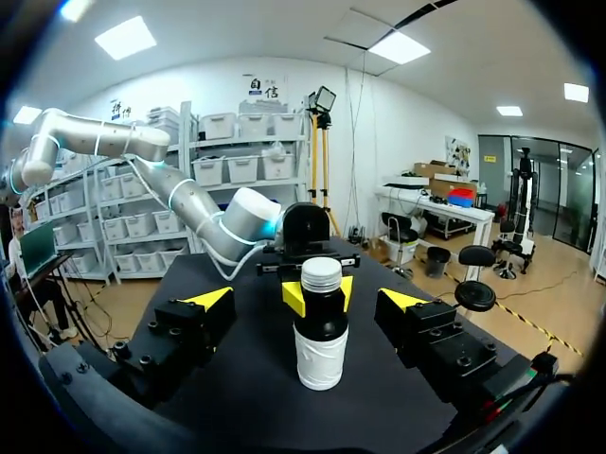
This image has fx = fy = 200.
Operator: At what distance from the camera does point <363, 189> appear? Report lengths in meters. Use a full sentence.
Robot: The range from the camera to point <363, 189> is 2.7 m.
Operator: Give me the range from the camera to point <332, 211>. Report lengths in meters. Use a full sentence.
Robot: From the lens, point <332, 211> is about 2.6 m away.
Operator: Determine whether point <371, 175> is positioned farther from the camera than point <237, 244>. Answer yes or no.
Robot: Yes
Operator: I'm trying to figure out if point <271, 358> or point <454, 242> is closer to the camera. Which? Use a full sentence.
Robot: From the camera's viewpoint, the closer of point <271, 358> and point <454, 242> is point <271, 358>.
Operator: What's the length of the vector from point <271, 358> to point <237, 244>? Report lengths in meters. Use a full sentence.
Robot: The 3D distance between point <271, 358> and point <237, 244> comes to 0.2 m.
Operator: distance camera point <456, 95>
Report lengths in meters. Use a full sentence.
Robot: Point <456, 95> has a depth from the camera of 2.3 m.
Operator: Based on this photo, what's the distance between point <332, 211> and point <454, 242>? Report lengths in meters. Use a full sentence.
Robot: The vector from point <332, 211> to point <454, 242> has a length of 2.1 m.
Operator: What's the length of the vector from point <456, 95> to point <371, 175>? Report lengths in meters. Use a full sentence.
Robot: The real-world distance between point <456, 95> and point <371, 175> is approximately 2.5 m.
